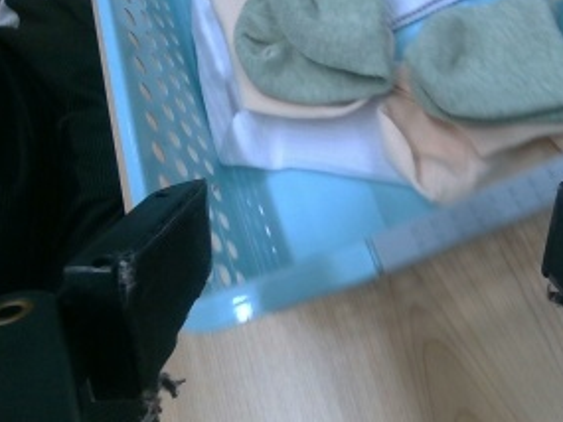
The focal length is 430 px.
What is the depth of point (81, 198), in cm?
28.2
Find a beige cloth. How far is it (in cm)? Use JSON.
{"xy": [451, 156], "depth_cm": 19.5}
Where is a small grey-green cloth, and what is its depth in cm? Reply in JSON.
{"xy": [313, 36], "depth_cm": 19.5}
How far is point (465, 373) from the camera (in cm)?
17.8
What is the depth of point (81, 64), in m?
0.31
